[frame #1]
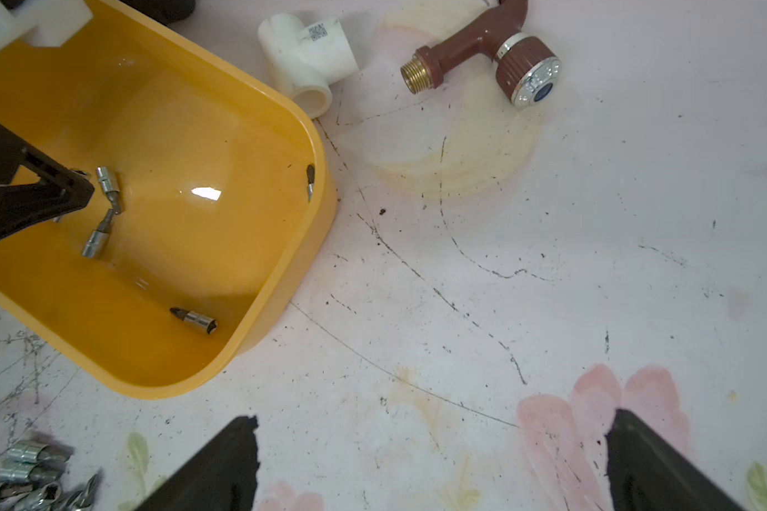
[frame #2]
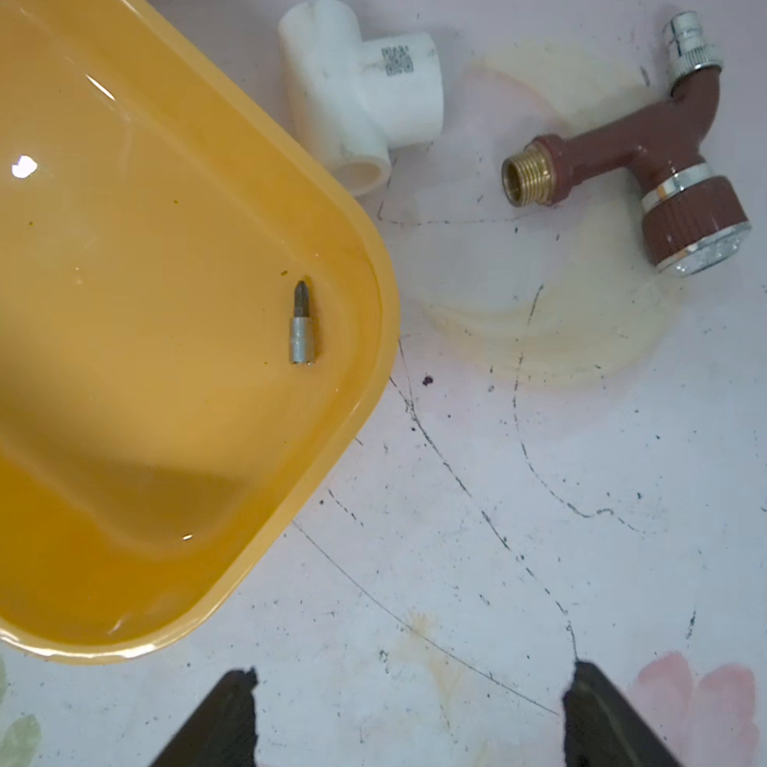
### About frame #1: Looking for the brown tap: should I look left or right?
Right

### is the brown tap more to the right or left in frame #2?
Right

